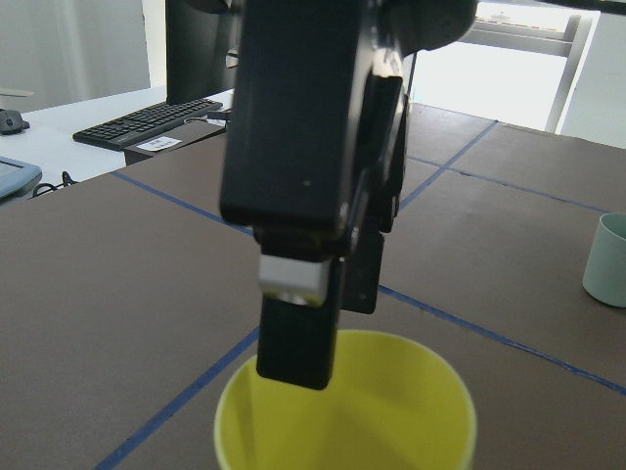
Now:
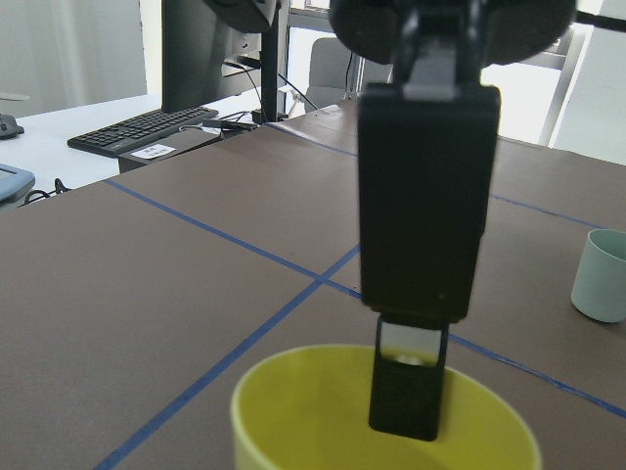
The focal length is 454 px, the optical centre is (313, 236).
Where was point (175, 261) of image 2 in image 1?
[184, 251]
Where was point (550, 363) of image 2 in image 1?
[562, 348]
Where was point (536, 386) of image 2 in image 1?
[549, 370]
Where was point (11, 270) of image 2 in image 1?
[22, 262]
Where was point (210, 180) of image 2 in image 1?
[217, 171]
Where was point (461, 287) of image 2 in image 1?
moved
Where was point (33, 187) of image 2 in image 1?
[41, 181]
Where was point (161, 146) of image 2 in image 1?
[167, 138]
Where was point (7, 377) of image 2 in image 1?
[21, 366]
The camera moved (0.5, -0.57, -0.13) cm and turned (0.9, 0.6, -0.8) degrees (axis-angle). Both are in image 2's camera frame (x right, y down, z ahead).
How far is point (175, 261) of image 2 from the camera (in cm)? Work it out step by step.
Same point in image 1: (184, 251)
Lens distortion: small
Corrected for the turn = (184, 251) rotated by (-0.9, -0.6, 0.8) degrees = (179, 256)
Shift in y = 256 - 261 = -5 px, too small to triangulate
Depth by eye ≈ 53.3 cm
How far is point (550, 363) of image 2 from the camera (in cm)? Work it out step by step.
Same point in image 1: (562, 348)
Lens distortion: small
Corrected for the turn = (562, 348) rotated by (-0.9, -0.6, 0.8) degrees = (555, 358)
Shift in x = 555 - 550 = 5 px, too small to triangulate
Depth by eye ≈ 44.3 cm
